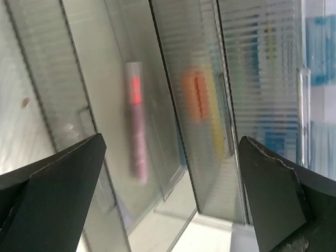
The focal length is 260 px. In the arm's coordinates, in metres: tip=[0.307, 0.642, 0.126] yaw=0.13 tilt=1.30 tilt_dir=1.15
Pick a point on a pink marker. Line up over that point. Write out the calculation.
Pink marker: at (136, 123)
Going straight down, the gripper lands at: (66, 139)
Error right in the image ≈ 0.081 m
Error up in the image ≈ 0.016 m
Image right, in the arm's axes = (cos(yaw), sin(yaw)) = (cos(0.13), sin(0.13)) = (0.992, 0.130)
Image up, in the arm's axes = (-sin(yaw), cos(yaw)) = (-0.130, 0.992)
Move = error right × image right + error up × image up = 0.081 × (0.992, 0.130) + 0.016 × (-0.130, 0.992) = (0.078, 0.026) m
New position = tip + move = (0.307, 0.642) + (0.078, 0.026) = (0.385, 0.668) m
Length of the move = √(0.078² + 0.026²) = 0.082 m
Lined up to begin with (within 0.02 m)? 0.082 ≥ 0.02, so no
